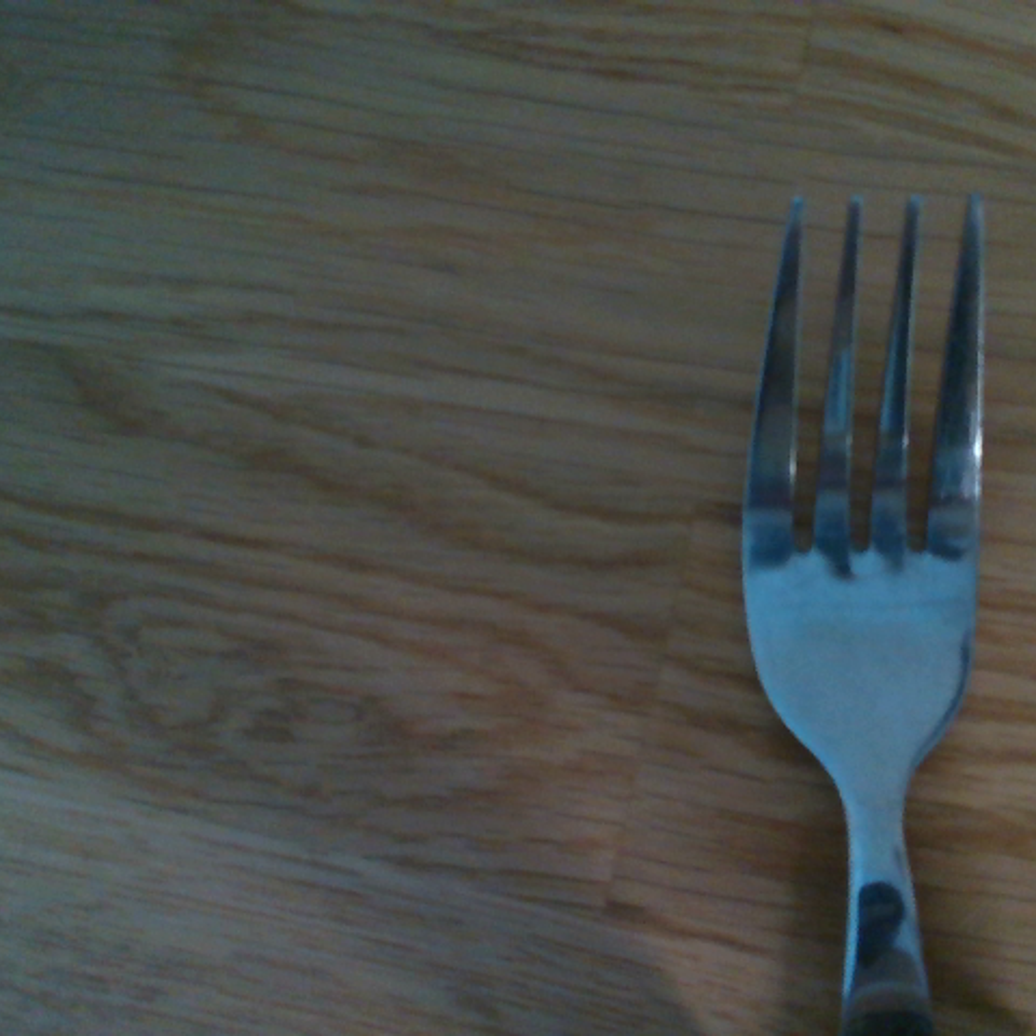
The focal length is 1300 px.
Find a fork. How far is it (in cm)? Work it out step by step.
Position in the image: (864, 648)
Edges: (746, 610), (974, 618)
Size in the image = sqrt((974 - 746)**2 + (618 - 610)**2) = 228 px
True size ~ 2.6 cm
Depth = focal length * true size / size in the image = 1300 * 2.6 / 228 = 14.8 cm
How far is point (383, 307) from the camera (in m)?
0.165
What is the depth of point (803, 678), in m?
0.149
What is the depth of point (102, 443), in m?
0.163
